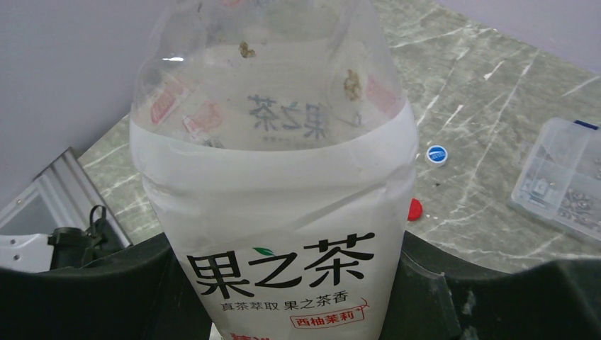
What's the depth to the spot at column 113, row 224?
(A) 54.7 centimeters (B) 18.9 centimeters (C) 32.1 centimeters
A
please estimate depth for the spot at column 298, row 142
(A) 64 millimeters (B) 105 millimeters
A
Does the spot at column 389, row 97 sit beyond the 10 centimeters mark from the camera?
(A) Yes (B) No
B
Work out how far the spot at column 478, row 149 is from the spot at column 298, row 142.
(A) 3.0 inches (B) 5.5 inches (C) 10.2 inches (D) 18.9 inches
D
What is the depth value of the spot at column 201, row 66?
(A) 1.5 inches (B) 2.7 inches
B
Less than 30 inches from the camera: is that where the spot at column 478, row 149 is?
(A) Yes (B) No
A
